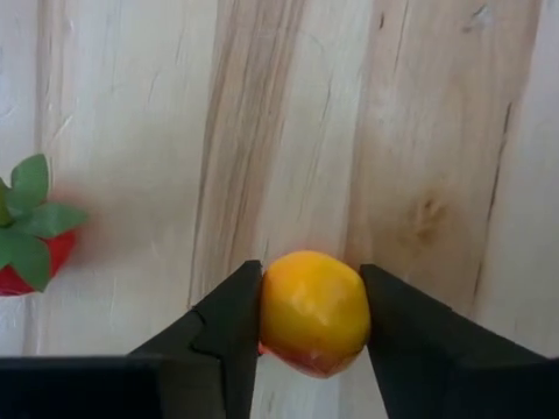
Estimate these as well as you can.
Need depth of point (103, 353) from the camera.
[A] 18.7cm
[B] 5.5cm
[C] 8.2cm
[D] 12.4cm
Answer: D
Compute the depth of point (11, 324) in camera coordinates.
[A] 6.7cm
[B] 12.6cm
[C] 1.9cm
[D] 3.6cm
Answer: B
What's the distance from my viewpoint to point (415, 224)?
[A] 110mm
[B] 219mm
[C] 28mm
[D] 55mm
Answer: A
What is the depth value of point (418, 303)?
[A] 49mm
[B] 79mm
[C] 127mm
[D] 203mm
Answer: B
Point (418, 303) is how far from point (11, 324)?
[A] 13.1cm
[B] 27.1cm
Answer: A
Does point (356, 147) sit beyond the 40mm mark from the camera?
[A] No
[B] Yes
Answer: B
